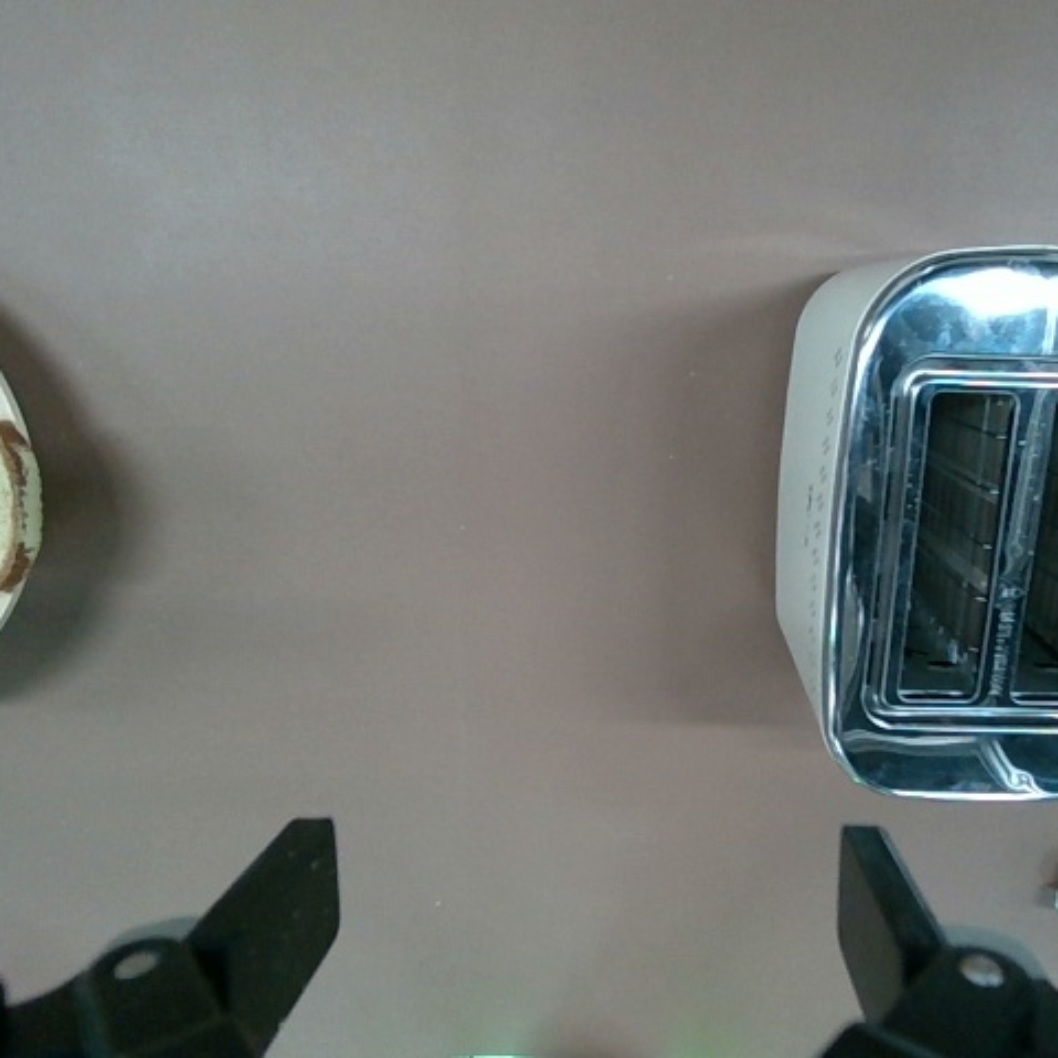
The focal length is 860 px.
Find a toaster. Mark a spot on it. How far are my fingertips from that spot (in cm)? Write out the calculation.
Where the fingertips would meet: pixel (595, 843), depth ≈ 16.4 cm
Toaster: pixel (997, 549), depth ≈ 37.6 cm
Forward = object depth - fingertip depth = 37.6 - 16.4 = 21.2 cm
Right of the fingertips ≈ 16.4 cm
Down from the fingertips ≈ -5.2 cm
Distance = √(forward² + right² + down²) = √(21.2² + 16.4² + (-5.2)²) = 27.3 cm
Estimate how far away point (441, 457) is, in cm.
53.5
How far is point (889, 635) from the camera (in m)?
0.382
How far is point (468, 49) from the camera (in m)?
0.476
